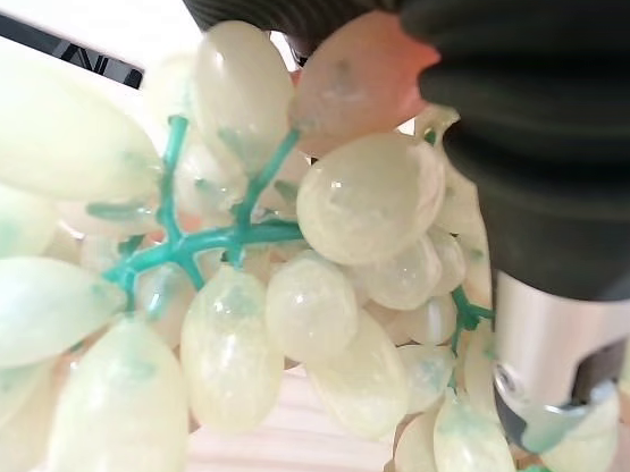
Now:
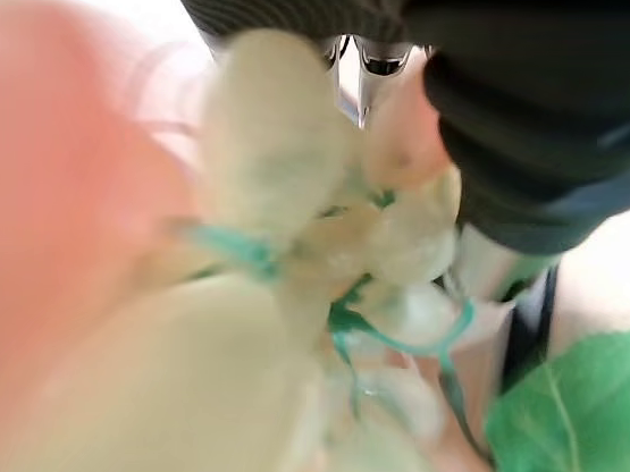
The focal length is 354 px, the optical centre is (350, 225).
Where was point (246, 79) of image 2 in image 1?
[371, 233]
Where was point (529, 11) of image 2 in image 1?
on the gripper
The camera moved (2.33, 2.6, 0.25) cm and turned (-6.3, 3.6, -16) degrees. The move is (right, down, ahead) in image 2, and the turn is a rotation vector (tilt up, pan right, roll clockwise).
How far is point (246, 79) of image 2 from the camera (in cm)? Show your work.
Same point in image 1: (371, 233)
Lens distortion: small
Without the rotation = (371, 233) rotated by (6.3, -3.6, 16) degrees = (351, 197)
Parallax in y = 197 − 79 = 118 px
Pixels from centre = 197 − 225 = -28 px
Depth = (focal length × move down − pixels from centre × move ahead) / parallax = (354 × 2.6 − (-28) × 0.25) / 118 = (920.4 − (-7)) / 118 = 927.4 / 118 = 7.9 cm
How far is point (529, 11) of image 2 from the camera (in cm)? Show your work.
Same point in image 1: it moves with the camera, so can't triangulate
Depth by eye ≈ 4.1 cm
